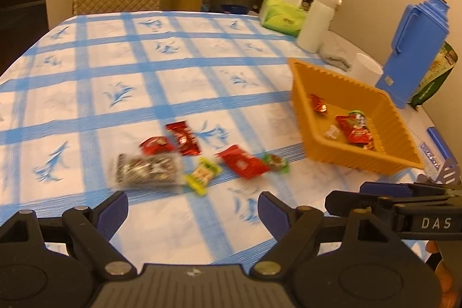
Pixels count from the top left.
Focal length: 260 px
- Suppose the green packet located at 278,14 were placed in the red candy located at 244,164's spot. Would it appear larger in the camera image than it does now?
- yes
- Would the white bottle located at 322,10 get closer to the centre if the camera's view shifted left?
- no
- Rotate the picture 90 degrees clockwise: which edge, bottom or top, is the orange tray located at 325,84 now closer to?
- bottom
- Suppose a tracker confused the two and placed the white bottle located at 322,10 at the red candy located at 244,164's location. In the image, is its error toward the right or left?
- left
- A laser rangefinder at the camera fires one pulse that strikes both the green packet located at 278,14 and the red candy located at 244,164. Does the reflection off the green packet located at 278,14 come back later?
- yes
- Once the picture is rotated 180 degrees, which would have the smaller top-origin y pixel value, the white bottle located at 322,10 or the red candy located at 244,164?
- the red candy
